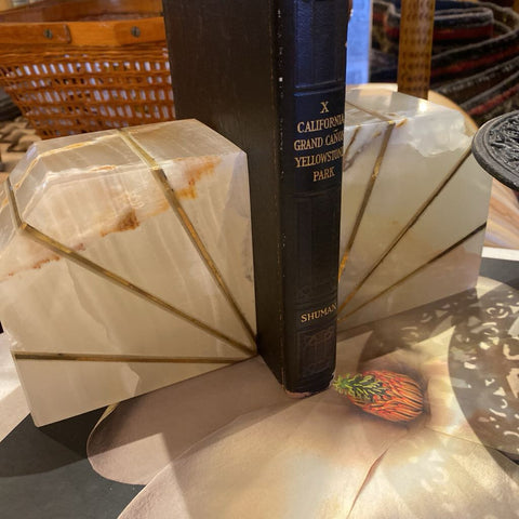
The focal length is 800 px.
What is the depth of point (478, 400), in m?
0.435
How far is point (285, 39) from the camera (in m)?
0.360
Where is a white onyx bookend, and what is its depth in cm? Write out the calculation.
Location: (406, 205)
Endpoints: (399, 311), (412, 97)
Apparent size = sqrt((412 - 399)^2 + (311 - 97)^2) = 214 px
True size ≈ 13.0 cm
Distance = focal length * true size / apparent size = 800 * 13.0 / 214 = 48.6 cm
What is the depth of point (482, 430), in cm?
41.6
